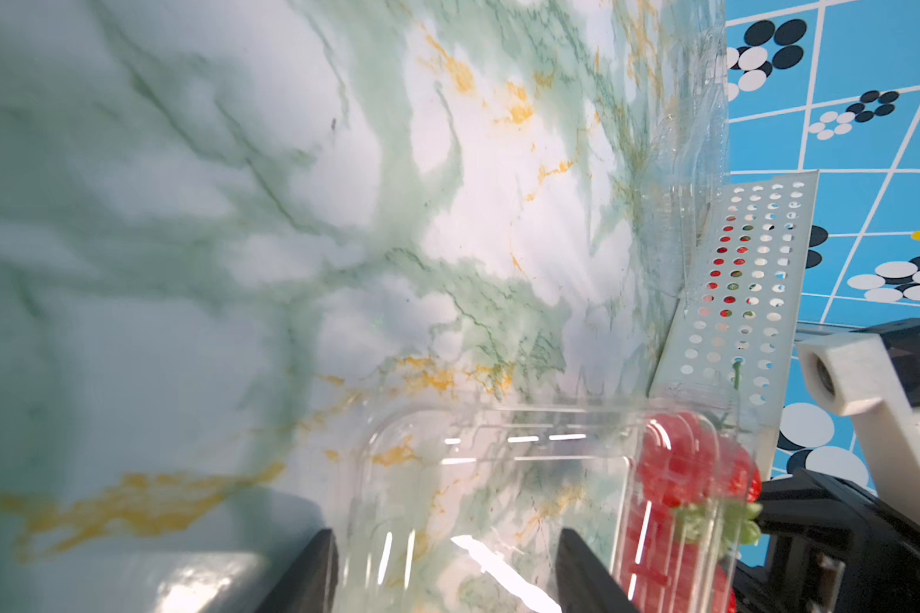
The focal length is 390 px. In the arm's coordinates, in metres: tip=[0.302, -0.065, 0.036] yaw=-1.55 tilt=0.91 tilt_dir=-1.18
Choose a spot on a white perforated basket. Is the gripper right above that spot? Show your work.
White perforated basket: at (740, 290)
Where the gripper would land: (374, 510)
Gap right in the picture: about 0.362 m
Gap up in the picture: about 0.035 m
Picture right, in the arm's axes = (cos(yaw), sin(yaw)) = (cos(-1.55), sin(-1.55)) = (0.021, -1.000)
Picture up, in the arm's axes = (-sin(yaw), cos(yaw)) = (1.000, 0.021)
Move = gap right * picture right + gap up * picture up = 0.362 * (0.021, -1.000) + 0.035 * (1.000, 0.021) = (0.043, -0.361) m
Goal = tip + move = (0.302, -0.065) + (0.043, -0.361) = (0.345, -0.426) m
Distance to move = sqrt(0.043^2 + (-0.361)^2) = 0.364 m
Lined up (within 0.02 m)? 0.364 >= 0.02, so no
